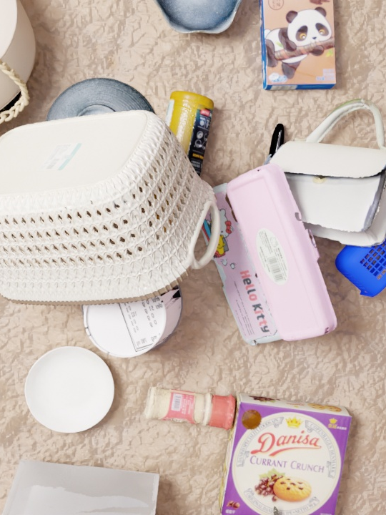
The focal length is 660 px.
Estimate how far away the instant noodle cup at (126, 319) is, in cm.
74.9
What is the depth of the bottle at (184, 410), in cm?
80.4
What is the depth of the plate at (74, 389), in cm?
79.3
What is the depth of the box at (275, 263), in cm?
76.2
